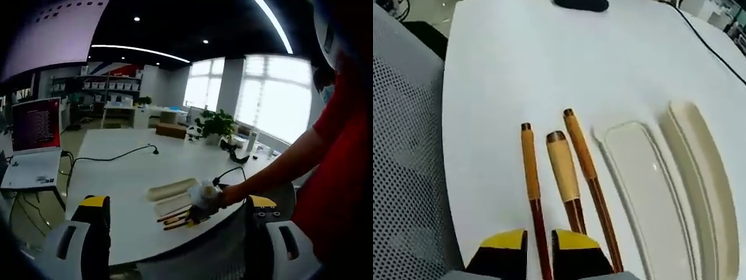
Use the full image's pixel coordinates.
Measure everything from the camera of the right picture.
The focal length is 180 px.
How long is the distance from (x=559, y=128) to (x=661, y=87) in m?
0.146

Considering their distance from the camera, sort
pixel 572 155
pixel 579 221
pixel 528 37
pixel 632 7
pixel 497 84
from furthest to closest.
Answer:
pixel 632 7 → pixel 528 37 → pixel 497 84 → pixel 572 155 → pixel 579 221

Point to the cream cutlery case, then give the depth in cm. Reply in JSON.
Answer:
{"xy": [643, 197], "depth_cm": 13.6}

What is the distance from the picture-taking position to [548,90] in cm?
16.9

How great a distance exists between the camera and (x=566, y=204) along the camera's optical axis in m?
0.127

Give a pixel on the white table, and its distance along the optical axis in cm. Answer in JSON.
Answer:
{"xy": [501, 59], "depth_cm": 18.2}

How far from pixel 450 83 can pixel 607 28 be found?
9.10 inches

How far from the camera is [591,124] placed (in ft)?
0.521

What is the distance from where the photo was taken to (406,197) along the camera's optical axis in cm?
10.6

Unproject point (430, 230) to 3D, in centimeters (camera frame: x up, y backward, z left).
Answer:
(-8.1, -11.8, 11.3)

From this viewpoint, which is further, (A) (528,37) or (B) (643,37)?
(B) (643,37)

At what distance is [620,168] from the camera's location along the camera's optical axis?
0.473 ft

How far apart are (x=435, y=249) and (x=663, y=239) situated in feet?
0.666

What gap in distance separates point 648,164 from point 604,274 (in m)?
0.110

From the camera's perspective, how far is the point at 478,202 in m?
0.120

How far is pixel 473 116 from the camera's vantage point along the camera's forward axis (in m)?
0.149

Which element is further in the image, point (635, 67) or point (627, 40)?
point (627, 40)

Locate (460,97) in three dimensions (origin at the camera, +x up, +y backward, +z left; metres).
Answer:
(0.043, -0.156, 0.095)

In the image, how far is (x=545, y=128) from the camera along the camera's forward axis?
15.2cm
